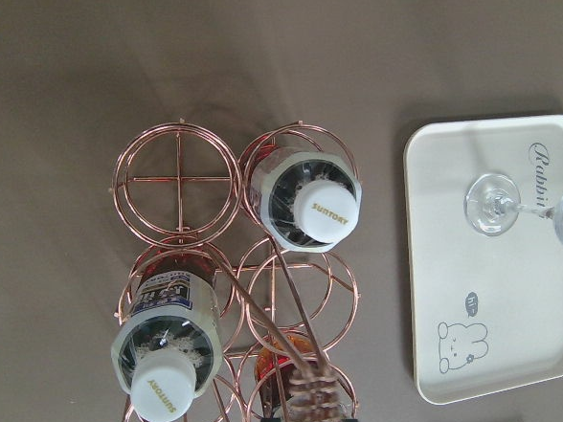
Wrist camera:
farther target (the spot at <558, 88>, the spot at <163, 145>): The spot at <558, 88>.
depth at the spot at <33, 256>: 39.2 cm.
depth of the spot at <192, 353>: 24.7 cm.
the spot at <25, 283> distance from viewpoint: 39.3 cm.
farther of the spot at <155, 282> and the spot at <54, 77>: The spot at <54, 77>.
